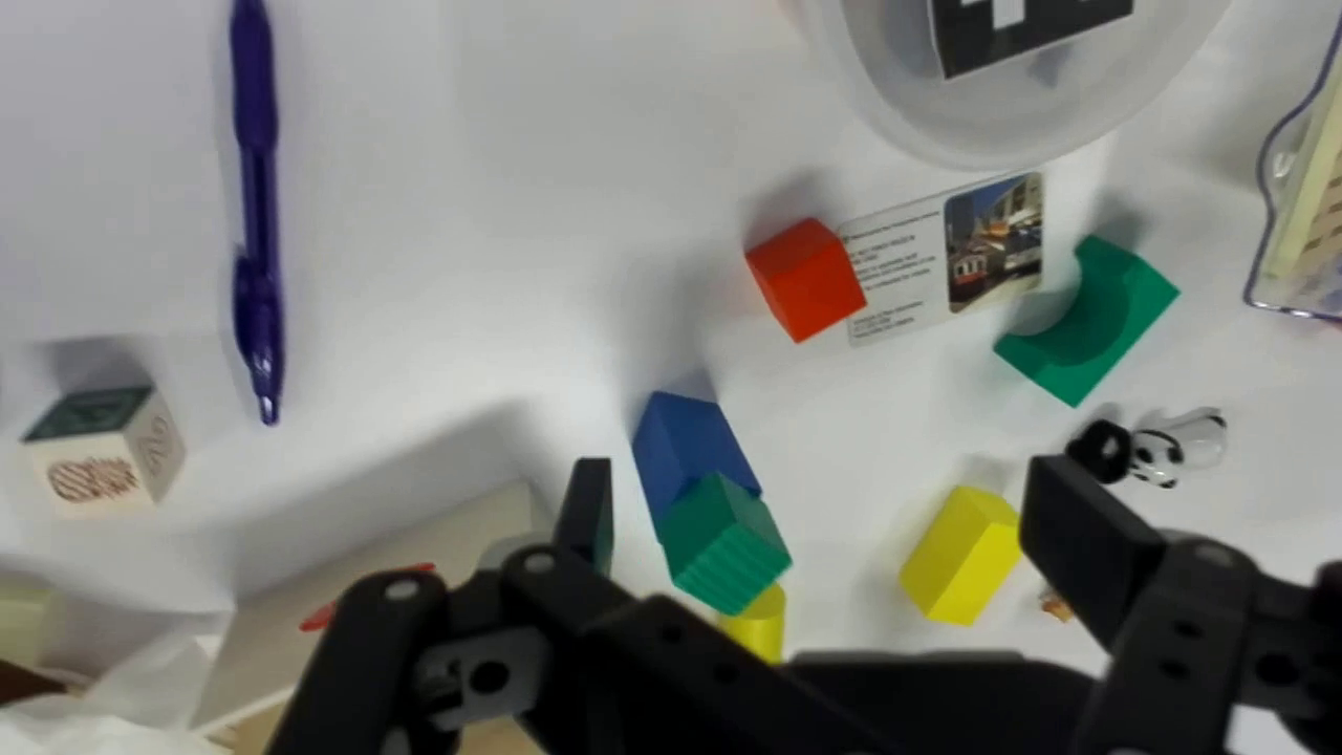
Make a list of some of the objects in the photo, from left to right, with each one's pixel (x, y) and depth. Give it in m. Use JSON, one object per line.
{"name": "wooden letter block", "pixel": [101, 452], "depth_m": 0.246}
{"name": "purple pen", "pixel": [257, 300], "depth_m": 0.251}
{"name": "blue block", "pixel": [678, 441], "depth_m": 0.280}
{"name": "green ridged cube", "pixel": [722, 545], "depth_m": 0.238}
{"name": "wooden letter block", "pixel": [805, 276], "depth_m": 0.263}
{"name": "printed card", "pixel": [924, 263], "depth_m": 0.303}
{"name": "yellow block", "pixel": [967, 554], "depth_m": 0.356}
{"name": "clear plastic container", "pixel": [1025, 110], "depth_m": 0.202}
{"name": "green arch block", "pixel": [1120, 296], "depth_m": 0.302}
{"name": "panda figurine", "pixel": [1197, 439], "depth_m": 0.370}

